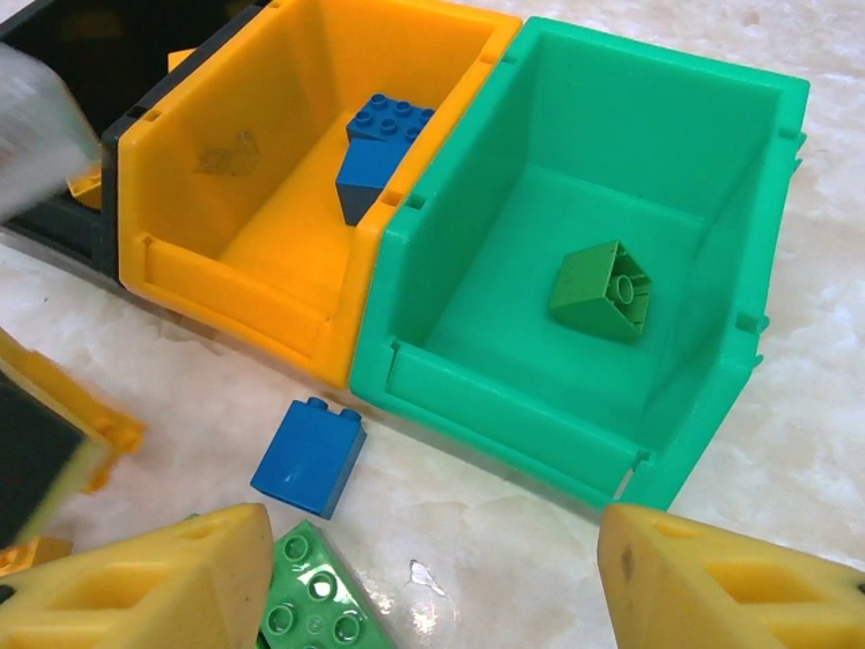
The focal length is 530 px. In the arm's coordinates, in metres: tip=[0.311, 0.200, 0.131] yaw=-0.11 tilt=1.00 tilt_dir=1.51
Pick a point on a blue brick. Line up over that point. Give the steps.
Blue brick: at (307, 463)
Where the gripper would land: (458, 596)
Gap right in the image ~ -0.058 m
Gap up in the image ~ 0.047 m
Image right, in the arm's axes = (cos(yaw), sin(yaw)) = (cos(-0.11), sin(-0.11)) = (0.994, -0.110)
Image up, in the arm's axes = (-sin(yaw), cos(yaw)) = (0.110, 0.994)
Move = gap right * image right + gap up * image up = -0.058 * (0.994, -0.110) + 0.047 * (0.110, 0.994) = (-0.052, 0.053) m
Goal = tip + move = (0.311, 0.200) + (-0.052, 0.053) = (0.259, 0.253) m
Distance to move = sqrt((-0.052)**2 + 0.053**2) = 0.074 m
Lined up already (within 0.02 m)? 0.074 >= 0.02, so no
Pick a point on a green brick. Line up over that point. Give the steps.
Green brick: at (602, 291)
Where the gripper would land: (458, 596)
Gap right in the image ~ 0.063 m
Gap up in the image ~ 0.110 m
Image right, in the arm's axes = (cos(yaw), sin(yaw)) = (cos(-0.11), sin(-0.11)) = (0.994, -0.110)
Image up, in the arm's axes = (-sin(yaw), cos(yaw)) = (0.110, 0.994)
Move = gap right * image right + gap up * image up = 0.063 * (0.994, -0.110) + 0.110 * (0.110, 0.994) = (0.075, 0.102) m
Goal = tip + move = (0.311, 0.200) + (0.075, 0.102) = (0.386, 0.302) m
Distance to move = sqrt(0.075**2 + 0.102**2) = 0.127 m
Lined up already (within 0.02 m)? 0.127 >= 0.02, so no
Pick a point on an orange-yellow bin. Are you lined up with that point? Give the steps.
Orange-yellow bin: at (235, 237)
Where the gripper would land: (458, 596)
Gap right in the image ~ -0.112 m
Gap up in the image ~ 0.171 m
Image right, in the arm's axes = (cos(yaw), sin(yaw)) = (cos(-0.11), sin(-0.11)) = (0.994, -0.110)
Image up, in the arm's axes = (-sin(yaw), cos(yaw)) = (0.110, 0.994)
Move = gap right * image right + gap up * image up = -0.112 * (0.994, -0.110) + 0.171 * (0.110, 0.994) = (-0.093, 0.182) m
Goal = tip + move = (0.311, 0.200) + (-0.093, 0.182) = (0.218, 0.382) m
Distance to move = sqrt((-0.093)**2 + 0.182**2) = 0.204 m
Lined up (within 0.02 m)? 0.204 >= 0.02, so no
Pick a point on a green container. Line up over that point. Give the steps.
Green container: at (599, 138)
Where the gripper would land: (458, 596)
Gap right in the image ~ 0.077 m
Gap up in the image ~ 0.199 m
Image right, in the arm's axes = (cos(yaw), sin(yaw)) = (cos(-0.11), sin(-0.11)) = (0.994, -0.110)
Image up, in the arm's axes = (-sin(yaw), cos(yaw)) = (0.110, 0.994)
Move = gap right * image right + gap up * image up = 0.077 * (0.994, -0.110) + 0.199 * (0.110, 0.994) = (0.098, 0.189) m
Goal = tip + move = (0.311, 0.200) + (0.098, 0.189) = (0.409, 0.389) m
Distance to move = sqrt(0.098**2 + 0.189**2) = 0.213 m
Lined up already (within 0.02 m)? 0.213 >= 0.02, so no
